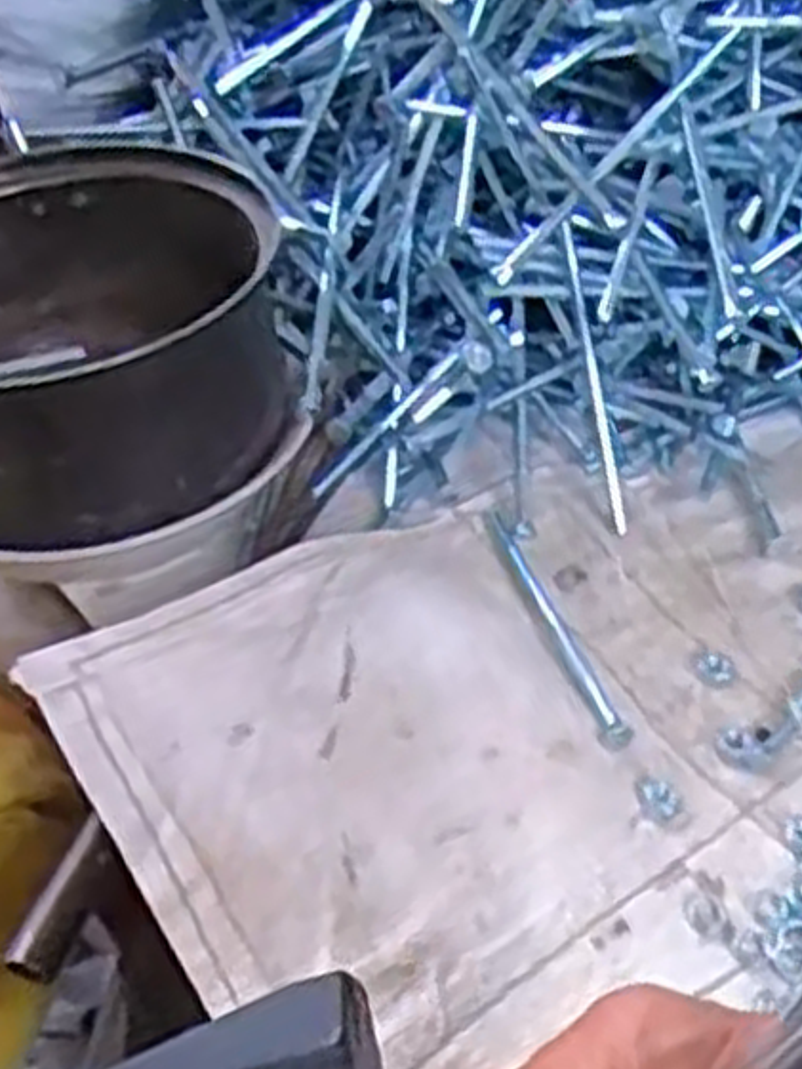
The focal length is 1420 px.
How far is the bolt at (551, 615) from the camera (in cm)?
56.2
